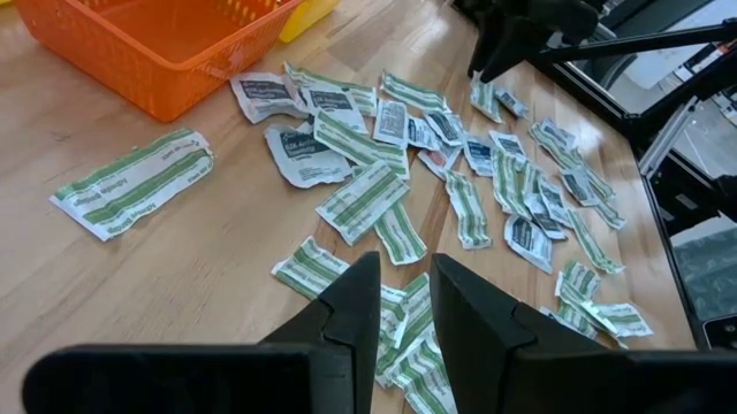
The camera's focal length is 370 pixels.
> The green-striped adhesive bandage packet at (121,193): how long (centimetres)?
8.1 cm.
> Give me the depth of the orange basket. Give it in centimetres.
18.1 cm.
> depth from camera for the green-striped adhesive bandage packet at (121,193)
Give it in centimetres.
19.7 cm.
